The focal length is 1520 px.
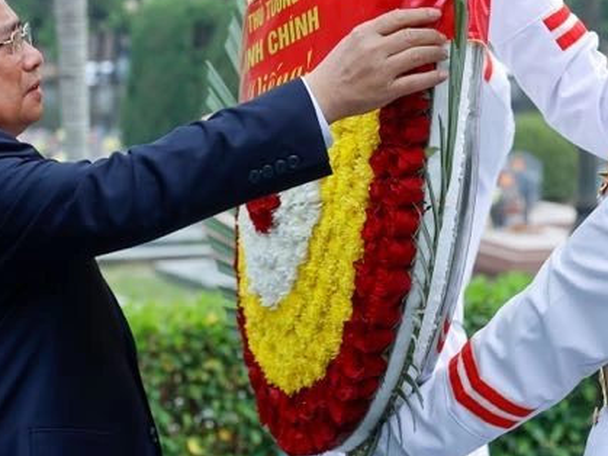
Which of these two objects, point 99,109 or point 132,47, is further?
point 99,109

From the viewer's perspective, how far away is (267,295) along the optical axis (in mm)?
2721

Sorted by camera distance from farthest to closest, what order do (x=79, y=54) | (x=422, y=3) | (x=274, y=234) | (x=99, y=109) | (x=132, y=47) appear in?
(x=99, y=109) → (x=132, y=47) → (x=79, y=54) → (x=274, y=234) → (x=422, y=3)

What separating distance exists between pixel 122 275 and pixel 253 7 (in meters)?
12.7

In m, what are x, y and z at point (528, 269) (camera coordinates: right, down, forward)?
(1.98, 0.36, 13.56)

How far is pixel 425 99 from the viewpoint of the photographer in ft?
7.31

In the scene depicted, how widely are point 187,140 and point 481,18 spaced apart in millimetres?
452

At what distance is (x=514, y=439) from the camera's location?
206 inches

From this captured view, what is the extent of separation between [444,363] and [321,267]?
38 centimetres

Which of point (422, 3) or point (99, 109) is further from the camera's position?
point (99, 109)

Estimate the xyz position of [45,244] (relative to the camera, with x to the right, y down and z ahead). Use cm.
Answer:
(-37, 2, 218)

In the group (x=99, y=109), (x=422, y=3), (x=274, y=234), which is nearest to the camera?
(x=422, y=3)

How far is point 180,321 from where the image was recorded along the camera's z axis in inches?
202

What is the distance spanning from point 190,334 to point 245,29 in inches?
92.8

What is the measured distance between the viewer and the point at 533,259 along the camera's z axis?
44.7ft

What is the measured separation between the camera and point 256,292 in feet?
9.13

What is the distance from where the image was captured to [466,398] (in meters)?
2.37

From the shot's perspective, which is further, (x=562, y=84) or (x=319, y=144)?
(x=562, y=84)

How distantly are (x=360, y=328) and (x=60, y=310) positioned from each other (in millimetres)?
465

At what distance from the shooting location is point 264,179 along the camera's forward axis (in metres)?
2.18

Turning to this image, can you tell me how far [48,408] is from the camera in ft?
7.62

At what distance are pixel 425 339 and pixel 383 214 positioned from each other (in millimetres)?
196

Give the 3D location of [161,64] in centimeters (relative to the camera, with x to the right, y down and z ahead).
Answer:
(-213, -245, 2271)
